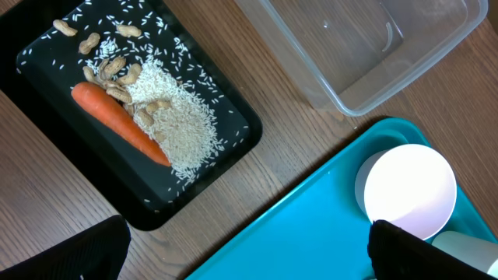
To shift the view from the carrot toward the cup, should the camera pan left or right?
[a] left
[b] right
[b]

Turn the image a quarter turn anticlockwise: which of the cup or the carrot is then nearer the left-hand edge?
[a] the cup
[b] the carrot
[b]

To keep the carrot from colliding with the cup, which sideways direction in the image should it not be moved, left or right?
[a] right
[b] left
[a]

